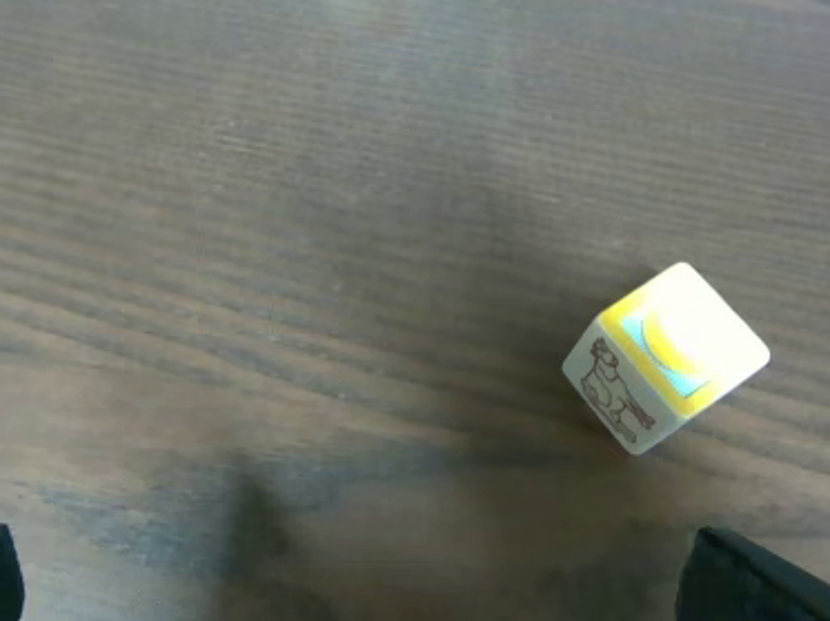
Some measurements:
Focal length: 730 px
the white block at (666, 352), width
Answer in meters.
0.040 m
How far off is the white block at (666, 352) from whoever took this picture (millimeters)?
162 mm
